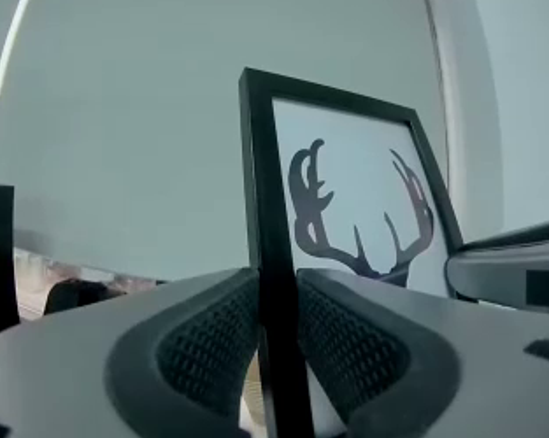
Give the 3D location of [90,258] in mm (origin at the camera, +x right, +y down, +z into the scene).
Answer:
(-582, 155, 776)

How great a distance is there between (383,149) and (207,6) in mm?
884

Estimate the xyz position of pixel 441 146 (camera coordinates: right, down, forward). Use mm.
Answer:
(554, -213, 767)

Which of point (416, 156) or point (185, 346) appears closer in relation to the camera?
point (185, 346)

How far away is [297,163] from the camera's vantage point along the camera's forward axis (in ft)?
0.445

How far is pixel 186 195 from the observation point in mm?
756

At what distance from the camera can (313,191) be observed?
0.451 feet

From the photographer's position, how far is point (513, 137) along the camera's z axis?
0.578m

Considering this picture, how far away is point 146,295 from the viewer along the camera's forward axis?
87 millimetres

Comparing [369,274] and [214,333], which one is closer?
[214,333]

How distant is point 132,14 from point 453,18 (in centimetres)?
115.5

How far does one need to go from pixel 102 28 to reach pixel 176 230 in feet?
2.490

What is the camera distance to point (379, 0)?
686 millimetres

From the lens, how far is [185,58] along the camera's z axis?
698 millimetres

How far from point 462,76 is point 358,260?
35.82 inches

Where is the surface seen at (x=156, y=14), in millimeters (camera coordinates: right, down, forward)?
(-414, -668, 671)

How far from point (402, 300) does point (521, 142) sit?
849mm

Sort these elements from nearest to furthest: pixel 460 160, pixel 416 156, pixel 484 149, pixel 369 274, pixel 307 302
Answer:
pixel 307 302 → pixel 369 274 → pixel 416 156 → pixel 484 149 → pixel 460 160

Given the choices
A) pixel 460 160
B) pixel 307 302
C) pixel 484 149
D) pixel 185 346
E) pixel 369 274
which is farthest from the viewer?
pixel 460 160

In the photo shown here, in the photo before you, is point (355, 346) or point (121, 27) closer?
point (355, 346)

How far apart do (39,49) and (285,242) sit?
122.2cm

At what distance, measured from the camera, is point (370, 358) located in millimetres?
79

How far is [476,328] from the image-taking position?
0.064 metres
